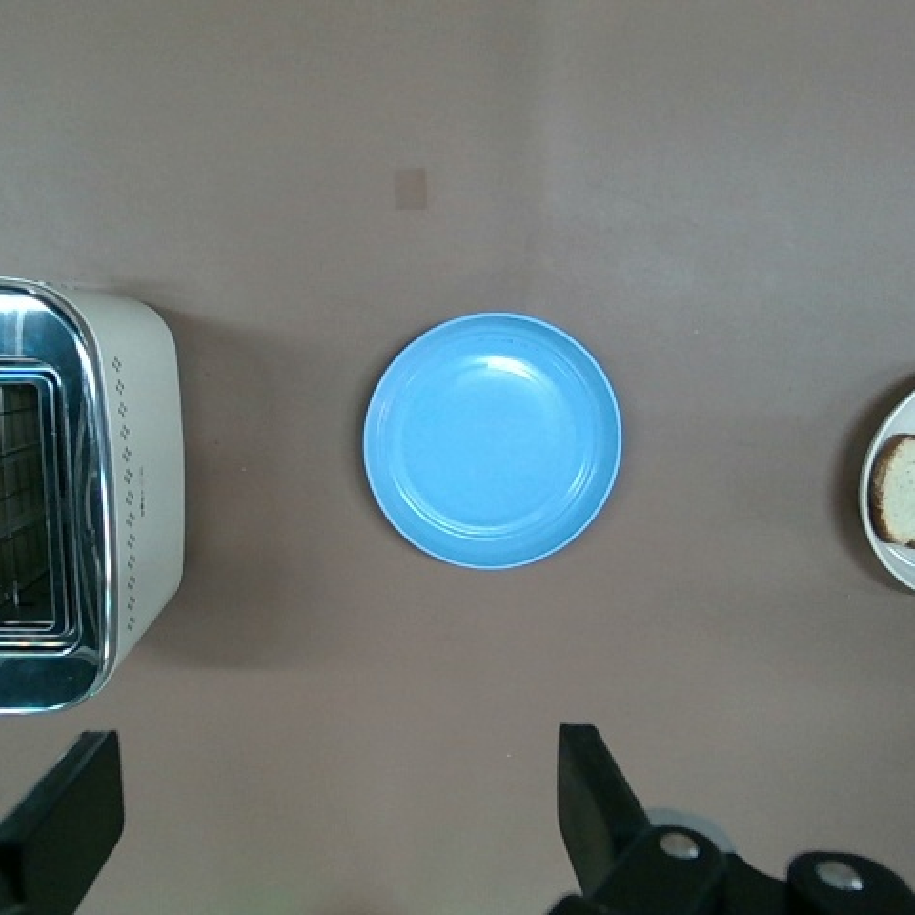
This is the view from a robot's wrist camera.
Prompt: Left or right of the claw is the blue plate at [492, 429]?
[A] right [B] left
Response: A

Prompt: Determine, in the wrist camera frame, whether the TCP must shift up or down to point straight at the blue plate at [492, 429].
[A] up [B] down
Response: A

Prompt: Side offset from my fingertips to the toaster at [48, 380]?
[A] left by 0.17 m [B] right by 0.17 m
Response: A

